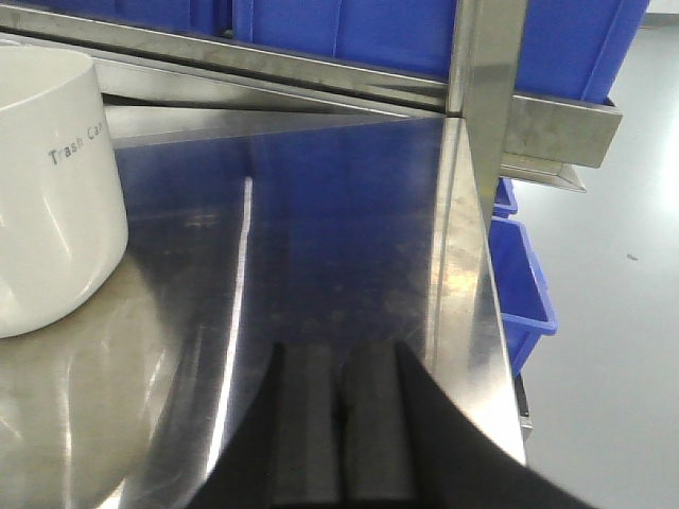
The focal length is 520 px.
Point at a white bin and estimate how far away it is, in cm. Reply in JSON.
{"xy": [48, 203], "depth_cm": 25.2}
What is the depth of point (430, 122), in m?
0.551
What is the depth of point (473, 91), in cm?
56.5
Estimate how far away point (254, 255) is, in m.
0.344
